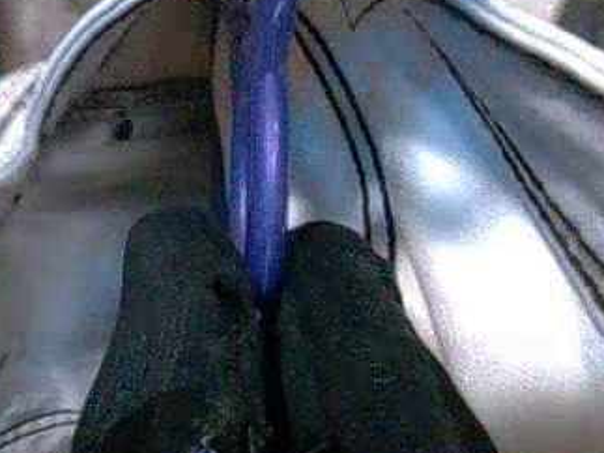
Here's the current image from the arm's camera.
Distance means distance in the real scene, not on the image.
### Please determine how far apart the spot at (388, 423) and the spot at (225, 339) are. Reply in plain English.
The 3D distance between the spot at (388, 423) and the spot at (225, 339) comes to 15 mm.

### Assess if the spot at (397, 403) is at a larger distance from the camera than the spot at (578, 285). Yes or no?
no

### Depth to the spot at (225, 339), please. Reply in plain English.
In camera coordinates, the spot at (225, 339) has a depth of 67 mm.

